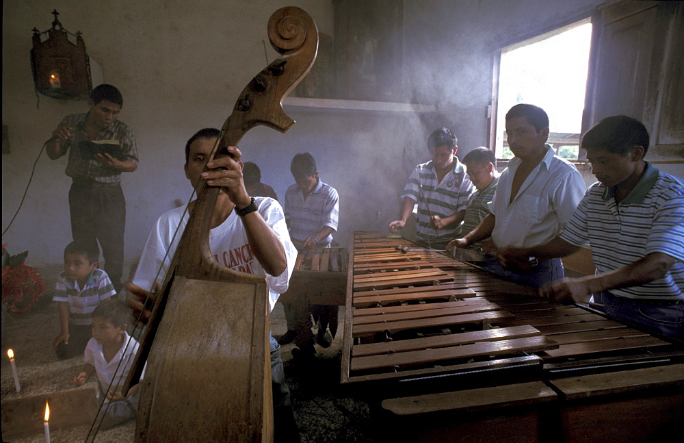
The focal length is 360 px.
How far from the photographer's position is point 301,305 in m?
2.96

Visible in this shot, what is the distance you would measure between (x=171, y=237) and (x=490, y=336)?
1.49 metres

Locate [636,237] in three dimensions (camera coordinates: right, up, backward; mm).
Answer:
(1565, -84, -1938)

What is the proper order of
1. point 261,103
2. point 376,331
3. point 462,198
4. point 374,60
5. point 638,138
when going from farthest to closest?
point 374,60 > point 462,198 > point 638,138 > point 376,331 > point 261,103

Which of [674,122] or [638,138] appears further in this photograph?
[674,122]

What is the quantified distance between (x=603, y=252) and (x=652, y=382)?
1.11 metres

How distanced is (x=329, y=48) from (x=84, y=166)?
12.2ft

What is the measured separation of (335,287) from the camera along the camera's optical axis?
288cm

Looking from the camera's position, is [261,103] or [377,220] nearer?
[261,103]

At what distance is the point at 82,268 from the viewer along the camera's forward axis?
353cm

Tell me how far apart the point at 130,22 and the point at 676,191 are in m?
5.98

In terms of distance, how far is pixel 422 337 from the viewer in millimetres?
1536

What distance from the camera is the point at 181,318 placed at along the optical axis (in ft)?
3.31

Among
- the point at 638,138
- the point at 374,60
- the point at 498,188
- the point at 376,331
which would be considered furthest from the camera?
the point at 374,60

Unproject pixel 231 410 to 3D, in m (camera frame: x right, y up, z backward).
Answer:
(-0.28, -0.47, -0.91)

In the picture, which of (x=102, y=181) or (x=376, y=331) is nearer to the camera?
(x=376, y=331)

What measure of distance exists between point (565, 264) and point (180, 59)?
18.3 feet

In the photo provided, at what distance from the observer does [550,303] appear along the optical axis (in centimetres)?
185

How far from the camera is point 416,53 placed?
5598 mm

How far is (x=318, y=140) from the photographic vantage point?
19.2ft

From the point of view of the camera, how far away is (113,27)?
4.80m

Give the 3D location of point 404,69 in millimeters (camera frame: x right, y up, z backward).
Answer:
(978, 2374, -5699)

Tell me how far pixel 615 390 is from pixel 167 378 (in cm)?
138
